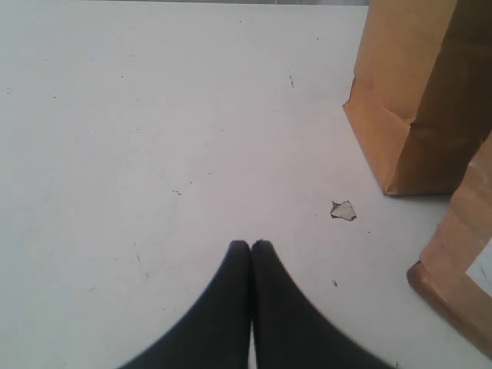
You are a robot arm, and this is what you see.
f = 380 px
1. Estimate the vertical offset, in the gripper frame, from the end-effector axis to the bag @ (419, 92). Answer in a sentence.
Move 3.0 centimetres up.
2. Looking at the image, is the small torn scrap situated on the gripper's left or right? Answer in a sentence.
That's right.
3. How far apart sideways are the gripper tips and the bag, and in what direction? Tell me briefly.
Estimate: 11.2 centimetres right.
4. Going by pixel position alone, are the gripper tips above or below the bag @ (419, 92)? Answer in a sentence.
The gripper tips appear below the bag @ (419, 92) in the frame.
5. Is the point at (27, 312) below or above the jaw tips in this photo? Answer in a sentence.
The point at (27, 312) appears below the jaw tips in the photo.
